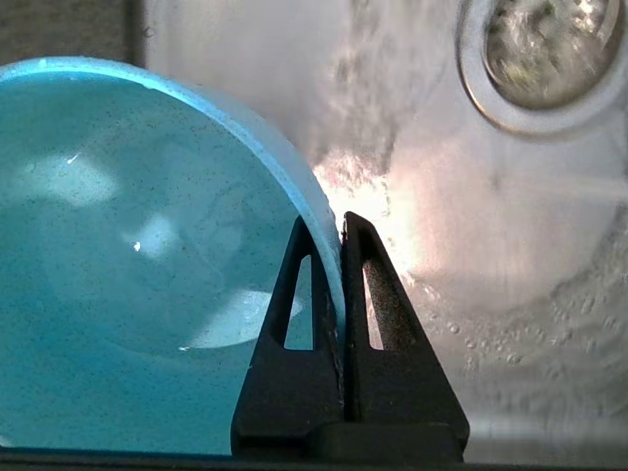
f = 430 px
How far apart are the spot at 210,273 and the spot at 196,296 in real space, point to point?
0.015 m
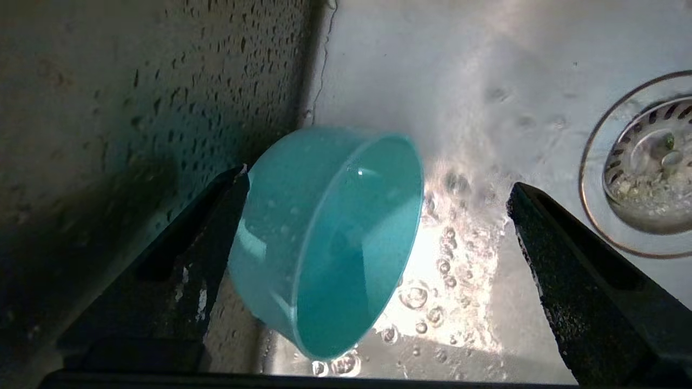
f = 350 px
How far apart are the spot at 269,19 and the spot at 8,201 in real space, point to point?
0.121 m
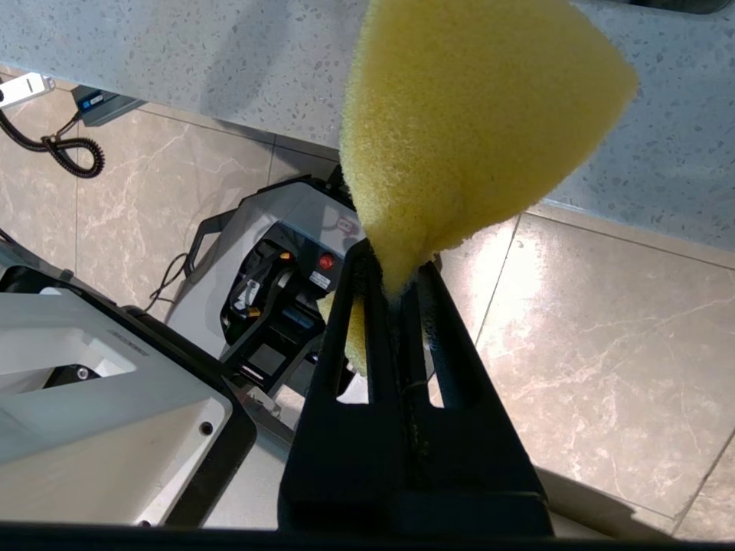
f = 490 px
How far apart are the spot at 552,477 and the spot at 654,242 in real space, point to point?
0.622 m
